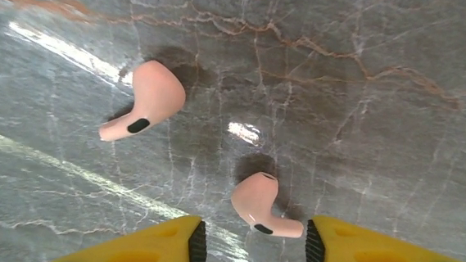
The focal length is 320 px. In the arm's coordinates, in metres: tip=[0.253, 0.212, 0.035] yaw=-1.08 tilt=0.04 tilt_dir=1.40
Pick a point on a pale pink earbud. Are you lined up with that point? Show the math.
Pale pink earbud: pixel (255, 194)
Where the gripper would land: (257, 205)
Gap right in the image: about -0.001 m
Gap up in the image: about 0.002 m
Image right, in the arm's axes = (cos(yaw), sin(yaw)) = (cos(-1.08), sin(-1.08)) = (0.471, -0.882)
Image up, in the arm's axes = (-sin(yaw), cos(yaw)) = (0.882, 0.471)
Move = gap right * image right + gap up * image up = -0.001 * (0.471, -0.882) + 0.002 * (0.882, 0.471) = (0.001, 0.002) m
Target = tip + move = (0.253, 0.212) + (0.001, 0.002) = (0.254, 0.214) m
Length of the move = sqrt(0.001^2 + 0.002^2) = 0.002 m
Lined up (within 0.02 m)? 0.002 < 0.02, so yes
